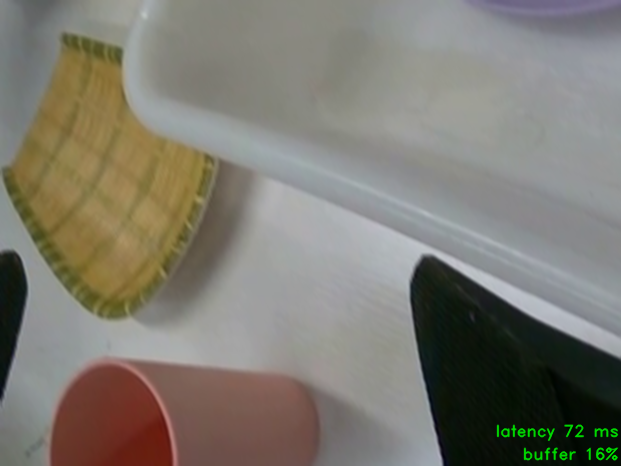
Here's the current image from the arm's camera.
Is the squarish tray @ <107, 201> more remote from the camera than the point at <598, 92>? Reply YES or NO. YES
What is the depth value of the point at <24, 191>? ~21.3 inches
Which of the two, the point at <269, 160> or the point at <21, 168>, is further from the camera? the point at <21, 168>
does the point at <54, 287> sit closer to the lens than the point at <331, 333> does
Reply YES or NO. NO
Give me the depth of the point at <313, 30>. ~15.9 inches
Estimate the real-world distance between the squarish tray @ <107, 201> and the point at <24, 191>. ~3.1 inches
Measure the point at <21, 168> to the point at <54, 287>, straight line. ~3.9 inches
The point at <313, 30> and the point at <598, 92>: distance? ~6.1 inches
